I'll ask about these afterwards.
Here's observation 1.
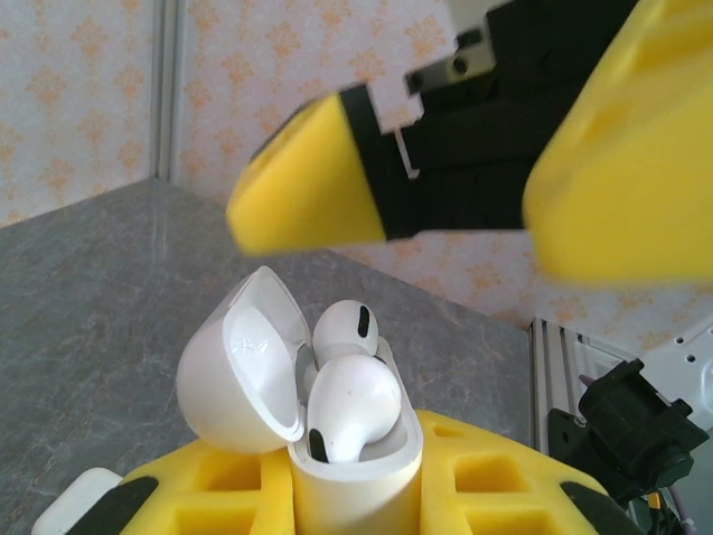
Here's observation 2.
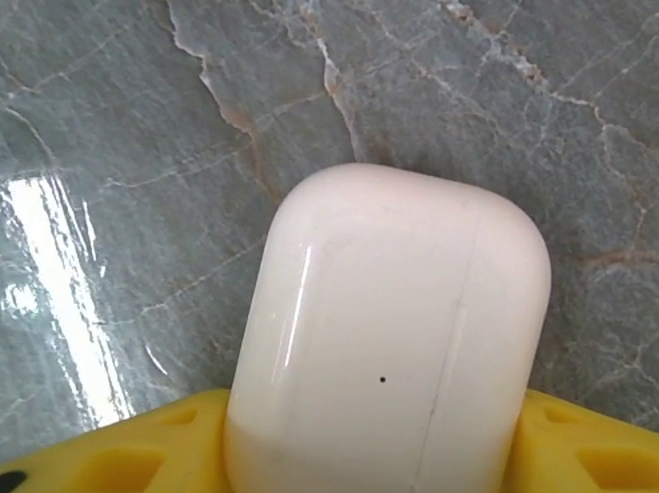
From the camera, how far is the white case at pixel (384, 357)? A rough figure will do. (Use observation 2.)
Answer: The distance between the lens and the white case at pixel (384, 357) is 7 centimetres.
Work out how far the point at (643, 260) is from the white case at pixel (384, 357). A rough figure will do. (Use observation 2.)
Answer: Going straight from the point at (643, 260) to the white case at pixel (384, 357) covers 5 centimetres.
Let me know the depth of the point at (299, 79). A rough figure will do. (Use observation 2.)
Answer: The point at (299, 79) has a depth from the camera of 9 centimetres.
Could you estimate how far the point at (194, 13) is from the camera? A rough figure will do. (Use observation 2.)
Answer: From where the picture was taken, the point at (194, 13) is about 9 centimetres away.
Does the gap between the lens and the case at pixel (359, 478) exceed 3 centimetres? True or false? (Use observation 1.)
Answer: true
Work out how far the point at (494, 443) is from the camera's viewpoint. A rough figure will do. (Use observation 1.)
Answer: The camera is separated from the point at (494, 443) by 7 centimetres.
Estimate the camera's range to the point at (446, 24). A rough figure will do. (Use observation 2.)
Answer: From where the picture was taken, the point at (446, 24) is about 9 centimetres away.
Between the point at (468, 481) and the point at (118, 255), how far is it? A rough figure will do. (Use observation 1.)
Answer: In the real scene, the point at (118, 255) and the point at (468, 481) are separated by 61 centimetres, point to point.
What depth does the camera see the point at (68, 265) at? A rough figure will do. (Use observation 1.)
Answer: The point at (68, 265) appears at a camera distance of 53 centimetres.
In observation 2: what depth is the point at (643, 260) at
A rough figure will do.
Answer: The depth of the point at (643, 260) is 9 centimetres.
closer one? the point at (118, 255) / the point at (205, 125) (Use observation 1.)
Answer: The nearer to the camera, of the point at (118, 255) and the point at (205, 125), is the point at (118, 255).
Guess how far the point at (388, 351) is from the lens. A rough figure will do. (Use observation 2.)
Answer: The point at (388, 351) lies at roughly 7 centimetres from the camera.
